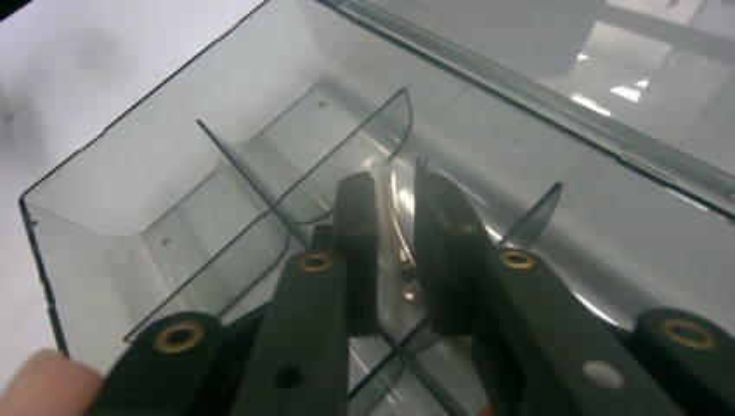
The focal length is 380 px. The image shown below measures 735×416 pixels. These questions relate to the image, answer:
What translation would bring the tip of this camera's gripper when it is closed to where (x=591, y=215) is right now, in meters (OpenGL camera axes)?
(0.060, 0.006, -0.002)

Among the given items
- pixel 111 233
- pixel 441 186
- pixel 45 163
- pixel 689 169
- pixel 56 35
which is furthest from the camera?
pixel 56 35

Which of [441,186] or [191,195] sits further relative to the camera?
[191,195]

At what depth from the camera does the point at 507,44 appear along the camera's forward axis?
15.6 centimetres

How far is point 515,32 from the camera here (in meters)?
0.158

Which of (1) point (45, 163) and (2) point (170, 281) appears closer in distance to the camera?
(2) point (170, 281)

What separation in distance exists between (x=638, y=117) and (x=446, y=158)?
6.5 centimetres

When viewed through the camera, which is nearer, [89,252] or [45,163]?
[89,252]

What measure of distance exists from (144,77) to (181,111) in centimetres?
11.0

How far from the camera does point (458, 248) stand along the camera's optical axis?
0.071 metres

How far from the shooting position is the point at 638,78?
132 mm

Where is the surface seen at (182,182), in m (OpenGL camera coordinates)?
(-0.080, 0.011, -0.164)

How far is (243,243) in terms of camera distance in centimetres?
14.6

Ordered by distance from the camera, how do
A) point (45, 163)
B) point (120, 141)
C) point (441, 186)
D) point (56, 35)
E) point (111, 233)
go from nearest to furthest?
point (441, 186), point (120, 141), point (111, 233), point (45, 163), point (56, 35)

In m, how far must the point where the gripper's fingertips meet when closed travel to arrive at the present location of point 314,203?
0.045

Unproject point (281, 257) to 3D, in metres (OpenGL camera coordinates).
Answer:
(-0.030, -0.017, -0.136)

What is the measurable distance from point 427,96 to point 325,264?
10.9cm

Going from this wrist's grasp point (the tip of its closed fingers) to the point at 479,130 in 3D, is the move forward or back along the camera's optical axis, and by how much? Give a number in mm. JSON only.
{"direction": "forward", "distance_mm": 28}

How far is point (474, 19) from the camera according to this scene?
0.551ft

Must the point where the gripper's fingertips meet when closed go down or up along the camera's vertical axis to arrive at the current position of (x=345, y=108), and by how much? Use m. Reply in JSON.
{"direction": "up", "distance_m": 0.052}

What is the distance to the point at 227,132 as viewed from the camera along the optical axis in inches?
6.41

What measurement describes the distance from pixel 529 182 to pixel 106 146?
146 millimetres

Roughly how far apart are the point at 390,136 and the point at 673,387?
0.118 metres

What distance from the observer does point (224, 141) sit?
6.42 inches

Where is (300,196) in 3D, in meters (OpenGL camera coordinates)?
(-0.026, 0.005, -0.149)

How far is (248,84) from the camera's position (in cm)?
15.3
